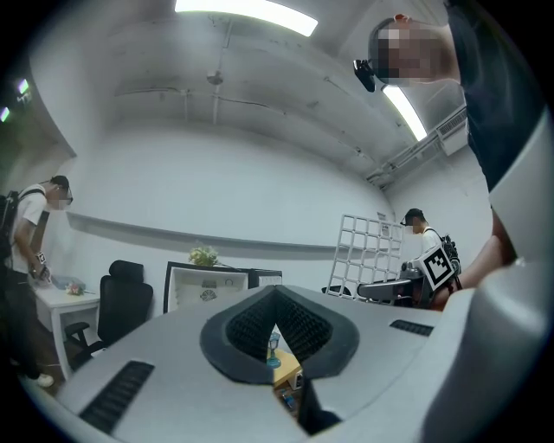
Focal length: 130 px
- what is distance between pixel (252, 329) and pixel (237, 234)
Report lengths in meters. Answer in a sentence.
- It's about 1.09 m.
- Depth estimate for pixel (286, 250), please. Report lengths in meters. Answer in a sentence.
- It's about 1.32 m away.
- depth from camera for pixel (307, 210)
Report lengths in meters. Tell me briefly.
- 1.48 m from the camera.
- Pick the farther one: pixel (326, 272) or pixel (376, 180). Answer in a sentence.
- My answer is pixel (376, 180).
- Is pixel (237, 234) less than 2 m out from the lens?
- yes
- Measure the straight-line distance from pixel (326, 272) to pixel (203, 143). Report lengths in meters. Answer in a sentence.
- It's about 2.10 m.
